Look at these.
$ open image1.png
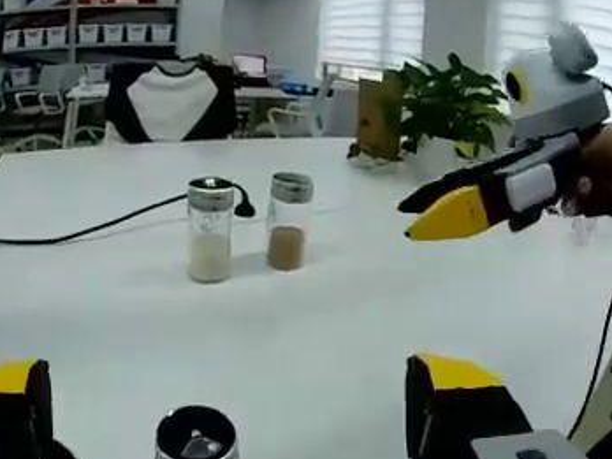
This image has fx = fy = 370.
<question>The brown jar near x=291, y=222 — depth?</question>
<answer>I'd say 47.9 centimeters.</answer>
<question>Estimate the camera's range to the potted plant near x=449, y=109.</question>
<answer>Roughly 92.7 centimeters from the viewpoint.</answer>
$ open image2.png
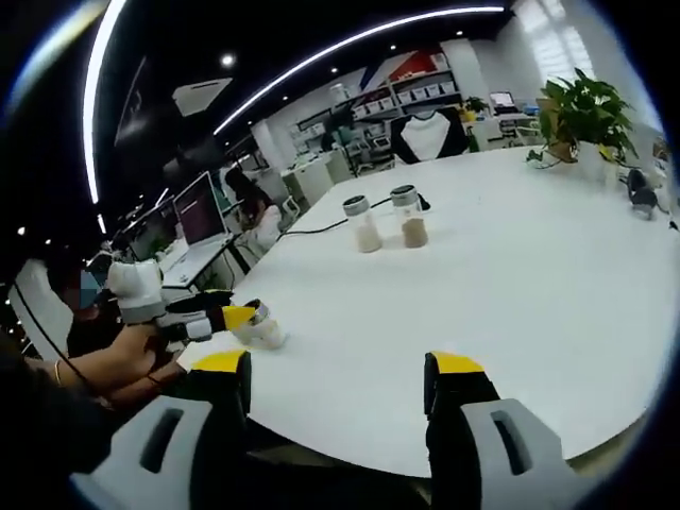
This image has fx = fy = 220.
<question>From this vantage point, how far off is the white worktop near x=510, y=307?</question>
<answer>It's roughly 23.6 centimeters from the lens.</answer>
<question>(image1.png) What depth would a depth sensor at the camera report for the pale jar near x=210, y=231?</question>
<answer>The camera is 41.8 centimeters from the pale jar near x=210, y=231.</answer>
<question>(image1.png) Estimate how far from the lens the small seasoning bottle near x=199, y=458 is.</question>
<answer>Looks like 15.4 centimeters.</answer>
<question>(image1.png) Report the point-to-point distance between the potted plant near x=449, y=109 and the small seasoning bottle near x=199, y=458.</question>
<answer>About 99.3 centimeters, straight-line.</answer>
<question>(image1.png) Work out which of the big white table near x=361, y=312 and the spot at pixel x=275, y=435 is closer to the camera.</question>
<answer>Should be the spot at pixel x=275, y=435.</answer>
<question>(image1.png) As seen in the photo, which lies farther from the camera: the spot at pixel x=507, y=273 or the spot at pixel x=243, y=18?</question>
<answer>The spot at pixel x=243, y=18 lies farther out.</answer>
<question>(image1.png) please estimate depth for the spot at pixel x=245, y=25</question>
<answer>Approximately 475.4 centimeters.</answer>
